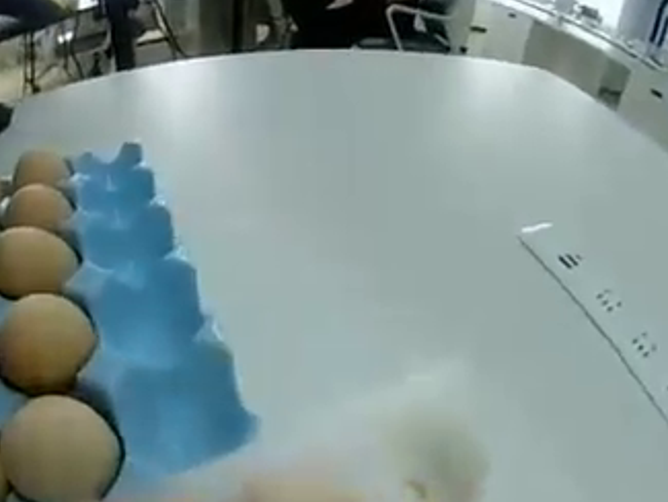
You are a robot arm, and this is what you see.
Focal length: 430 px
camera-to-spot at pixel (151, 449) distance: 13.0 cm.
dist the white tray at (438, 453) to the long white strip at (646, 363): 19.6 cm.
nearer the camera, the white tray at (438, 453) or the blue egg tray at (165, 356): The white tray.
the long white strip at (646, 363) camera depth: 23.0 cm.
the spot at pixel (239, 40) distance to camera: 166.8 cm.
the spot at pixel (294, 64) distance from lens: 54.3 cm.
